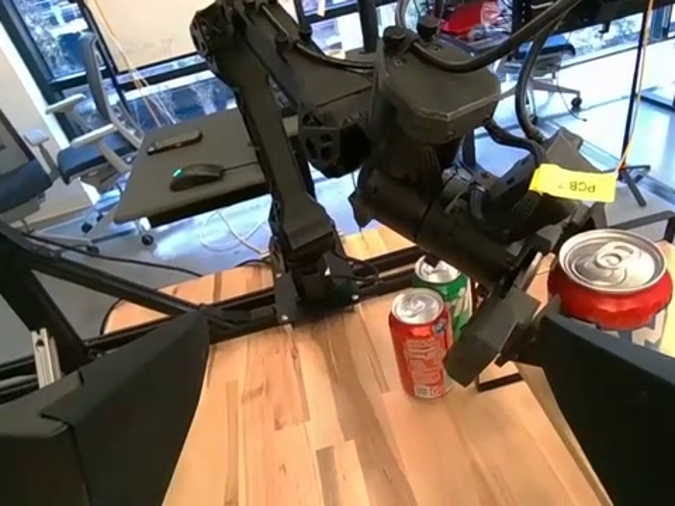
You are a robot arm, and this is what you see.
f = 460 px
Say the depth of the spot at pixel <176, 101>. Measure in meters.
3.02 m.
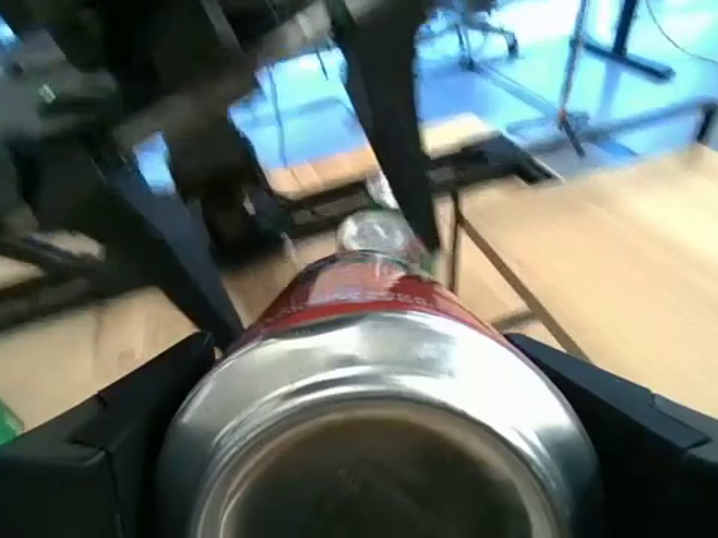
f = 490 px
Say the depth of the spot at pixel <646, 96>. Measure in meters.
2.54 m.
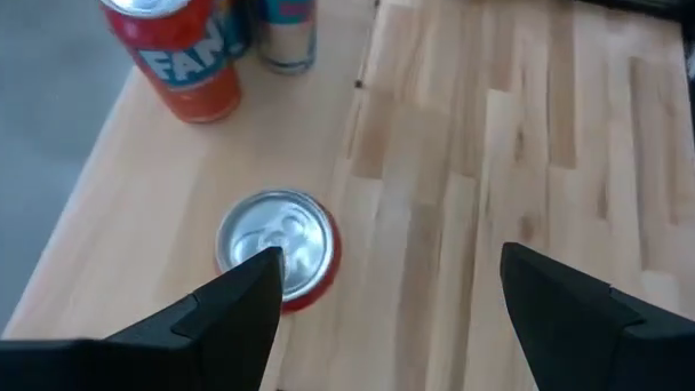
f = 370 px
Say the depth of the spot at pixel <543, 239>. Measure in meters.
0.47 m.
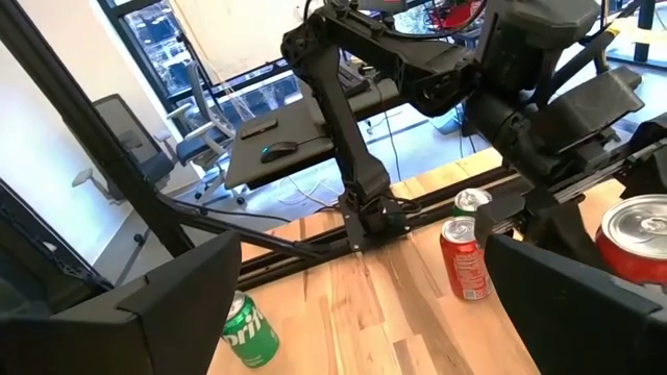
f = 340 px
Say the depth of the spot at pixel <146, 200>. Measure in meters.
0.57 m.
